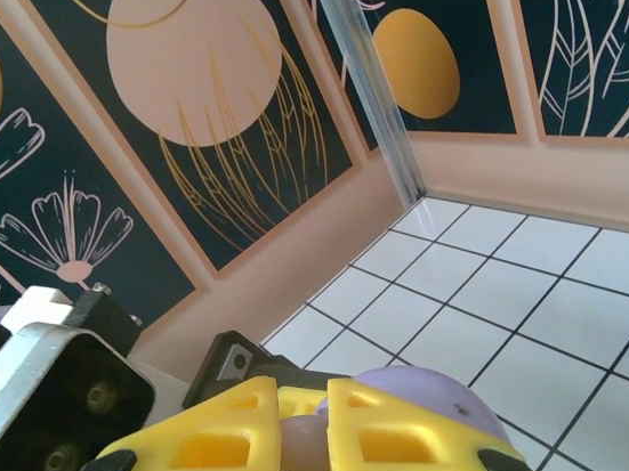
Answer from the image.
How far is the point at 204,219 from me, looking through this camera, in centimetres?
around 68.3 cm
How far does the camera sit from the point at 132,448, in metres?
around 0.063 m
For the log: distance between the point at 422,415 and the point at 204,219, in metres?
around 0.639 m
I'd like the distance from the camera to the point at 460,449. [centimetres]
around 6.4 cm
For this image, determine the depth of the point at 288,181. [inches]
around 29.5 in
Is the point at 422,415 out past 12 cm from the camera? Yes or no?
no
